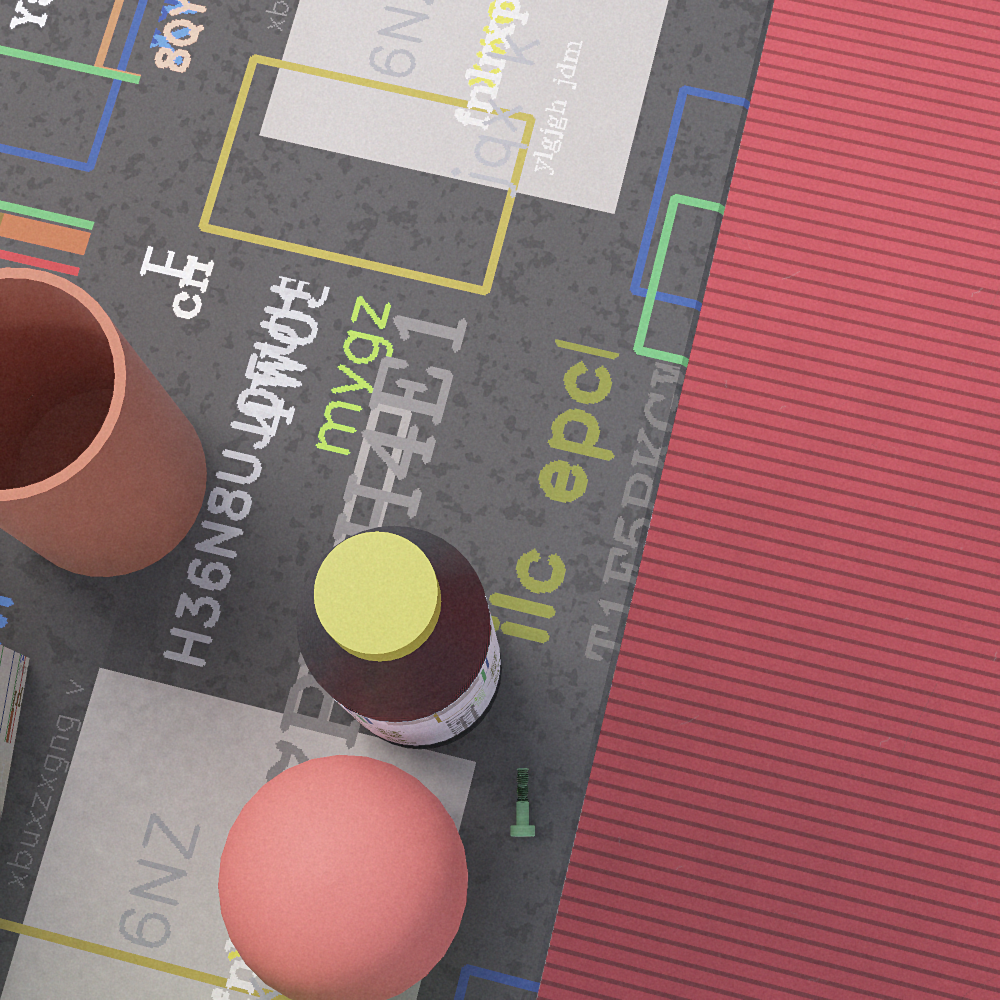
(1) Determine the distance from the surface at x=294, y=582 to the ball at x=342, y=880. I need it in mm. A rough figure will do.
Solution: 122mm.
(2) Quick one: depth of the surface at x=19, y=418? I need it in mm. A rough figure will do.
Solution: 575mm.
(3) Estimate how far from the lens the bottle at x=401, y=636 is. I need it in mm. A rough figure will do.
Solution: 432mm.
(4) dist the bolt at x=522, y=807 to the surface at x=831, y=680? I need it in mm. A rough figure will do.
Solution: 967mm.
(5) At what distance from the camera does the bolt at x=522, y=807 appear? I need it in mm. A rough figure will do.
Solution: 554mm.
